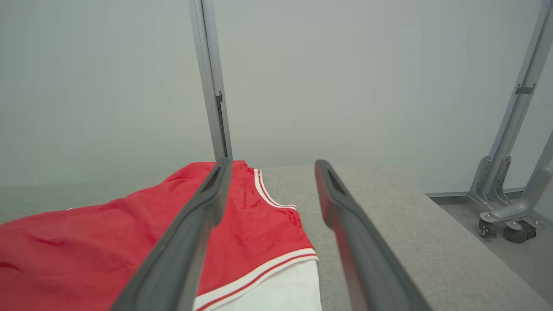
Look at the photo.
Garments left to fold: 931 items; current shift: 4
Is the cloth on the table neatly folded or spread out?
Spread out
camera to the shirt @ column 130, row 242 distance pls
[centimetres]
26.8
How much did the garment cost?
The photo can't show what the garment cost.
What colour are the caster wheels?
Black
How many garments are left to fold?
There are 931 items left to fold.
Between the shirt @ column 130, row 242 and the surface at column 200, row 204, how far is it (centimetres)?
26.6
